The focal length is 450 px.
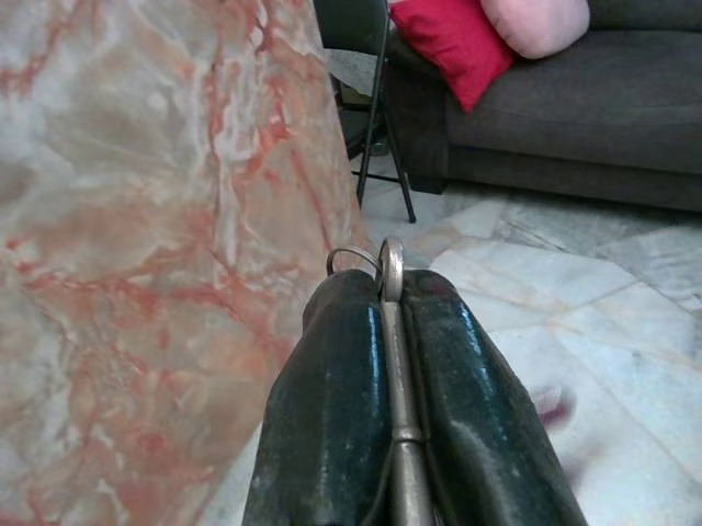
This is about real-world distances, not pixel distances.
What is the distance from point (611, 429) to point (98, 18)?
3.346 ft

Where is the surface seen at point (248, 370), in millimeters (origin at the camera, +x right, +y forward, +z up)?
(-161, 689, -179)

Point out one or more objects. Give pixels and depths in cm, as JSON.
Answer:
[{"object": "key", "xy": [392, 269], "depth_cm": 8.6}]

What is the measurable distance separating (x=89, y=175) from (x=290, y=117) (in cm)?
35.2

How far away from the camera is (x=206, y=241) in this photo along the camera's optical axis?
1.901 ft

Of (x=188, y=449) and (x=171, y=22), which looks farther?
(x=188, y=449)

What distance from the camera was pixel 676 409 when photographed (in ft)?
2.833

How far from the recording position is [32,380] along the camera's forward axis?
40.6 centimetres

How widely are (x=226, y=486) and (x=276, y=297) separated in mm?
296

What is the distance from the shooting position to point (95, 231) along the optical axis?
44.3 cm

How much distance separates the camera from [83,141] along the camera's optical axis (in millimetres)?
422

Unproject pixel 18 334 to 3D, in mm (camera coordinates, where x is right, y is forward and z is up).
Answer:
(-294, 391, -70)

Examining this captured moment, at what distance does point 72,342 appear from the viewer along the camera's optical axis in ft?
1.428

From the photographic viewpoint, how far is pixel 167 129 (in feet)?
1.661

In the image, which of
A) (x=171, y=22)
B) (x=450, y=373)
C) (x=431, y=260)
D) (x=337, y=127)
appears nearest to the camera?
(x=450, y=373)

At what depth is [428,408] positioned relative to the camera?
0.198 feet

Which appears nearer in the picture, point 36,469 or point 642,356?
point 36,469

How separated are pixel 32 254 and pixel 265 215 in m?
0.333
